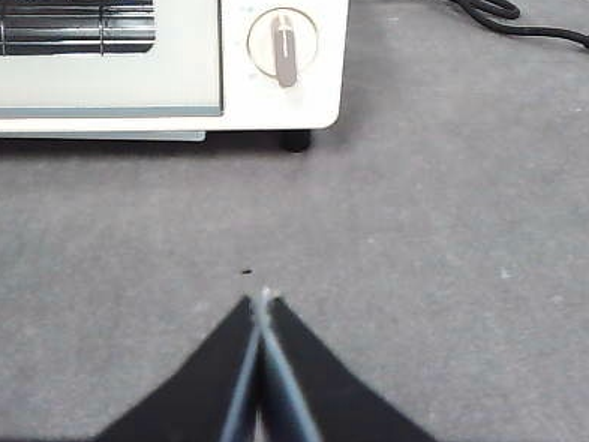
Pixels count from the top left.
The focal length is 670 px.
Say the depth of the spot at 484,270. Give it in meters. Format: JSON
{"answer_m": 0.328}
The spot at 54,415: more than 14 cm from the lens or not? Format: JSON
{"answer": true}
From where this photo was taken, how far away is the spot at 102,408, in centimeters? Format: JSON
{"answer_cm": 25.2}
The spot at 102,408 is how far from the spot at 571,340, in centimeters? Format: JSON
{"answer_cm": 19.3}
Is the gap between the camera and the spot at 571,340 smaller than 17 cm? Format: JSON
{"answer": false}
